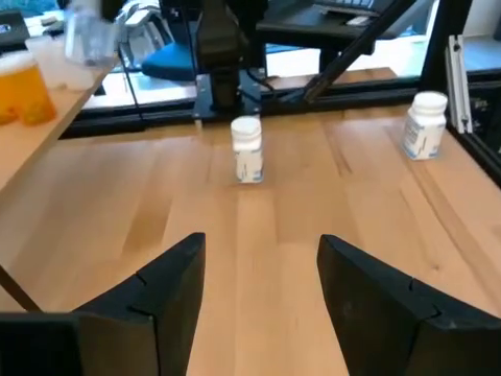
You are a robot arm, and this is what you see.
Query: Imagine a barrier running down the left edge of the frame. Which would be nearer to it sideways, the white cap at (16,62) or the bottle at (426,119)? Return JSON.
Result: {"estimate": "the white cap"}
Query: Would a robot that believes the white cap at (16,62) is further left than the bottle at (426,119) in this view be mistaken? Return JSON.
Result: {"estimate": "no"}
